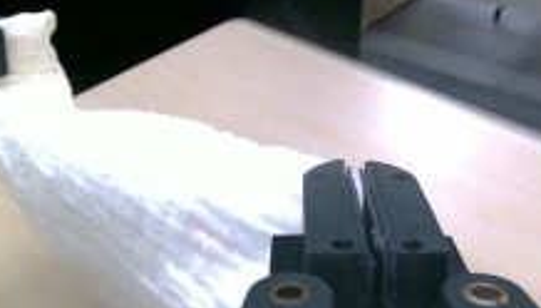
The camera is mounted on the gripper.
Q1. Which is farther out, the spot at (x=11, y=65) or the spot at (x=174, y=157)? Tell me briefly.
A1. The spot at (x=11, y=65), by depth.

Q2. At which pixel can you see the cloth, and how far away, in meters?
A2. (x=155, y=212), 0.158 meters

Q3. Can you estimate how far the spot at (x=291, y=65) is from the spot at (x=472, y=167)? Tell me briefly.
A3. Somewhere around 0.249 meters.

